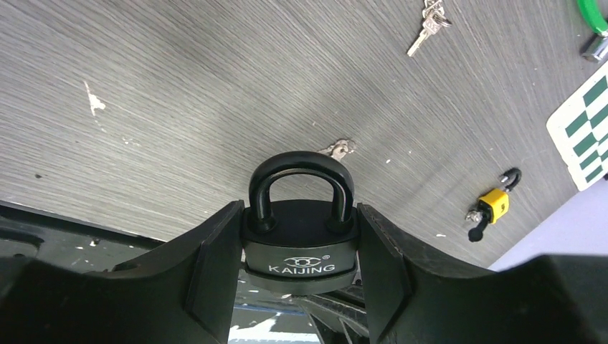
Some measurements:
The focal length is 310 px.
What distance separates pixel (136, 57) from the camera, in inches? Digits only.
7.8
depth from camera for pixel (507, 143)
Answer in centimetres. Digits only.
42.6
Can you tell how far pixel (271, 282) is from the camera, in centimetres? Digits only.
13.5
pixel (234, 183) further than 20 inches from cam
No.
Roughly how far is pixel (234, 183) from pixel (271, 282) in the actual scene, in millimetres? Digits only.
164
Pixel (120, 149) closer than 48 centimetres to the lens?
Yes.
